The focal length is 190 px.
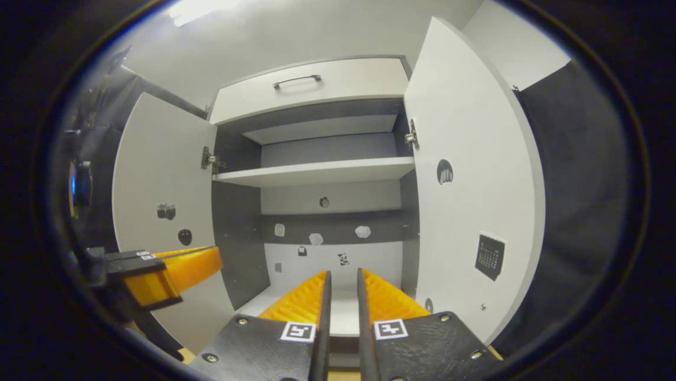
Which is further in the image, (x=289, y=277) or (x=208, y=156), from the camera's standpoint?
(x=289, y=277)

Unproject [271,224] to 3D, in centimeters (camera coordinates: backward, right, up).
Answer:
(-60.6, -22.3, -13.1)

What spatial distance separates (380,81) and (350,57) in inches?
4.50

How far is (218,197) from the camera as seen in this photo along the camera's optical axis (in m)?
0.405

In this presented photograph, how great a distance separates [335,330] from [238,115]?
0.642m

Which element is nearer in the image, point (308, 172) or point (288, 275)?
point (308, 172)

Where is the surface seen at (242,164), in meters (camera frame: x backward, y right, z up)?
(-0.511, -0.282, 0.088)

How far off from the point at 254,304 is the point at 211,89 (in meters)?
1.126

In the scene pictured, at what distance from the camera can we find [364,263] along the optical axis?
577mm

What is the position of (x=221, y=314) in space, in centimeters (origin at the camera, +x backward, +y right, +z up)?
(-31.4, -29.7, -35.2)

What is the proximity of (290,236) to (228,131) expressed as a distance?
416 mm

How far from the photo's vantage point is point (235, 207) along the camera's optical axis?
473mm

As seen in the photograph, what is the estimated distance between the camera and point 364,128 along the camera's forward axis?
0.530m

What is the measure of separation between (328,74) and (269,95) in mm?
142

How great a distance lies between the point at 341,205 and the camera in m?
0.589

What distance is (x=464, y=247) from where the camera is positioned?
17.0cm

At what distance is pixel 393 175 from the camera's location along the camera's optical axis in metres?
0.465

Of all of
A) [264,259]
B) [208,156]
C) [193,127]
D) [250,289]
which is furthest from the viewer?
[264,259]

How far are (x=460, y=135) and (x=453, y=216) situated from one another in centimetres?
11.0

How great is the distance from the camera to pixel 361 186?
1.908 ft

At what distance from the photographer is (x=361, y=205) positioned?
581 millimetres

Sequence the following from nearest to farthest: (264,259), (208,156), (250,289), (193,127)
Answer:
(193,127)
(208,156)
(250,289)
(264,259)
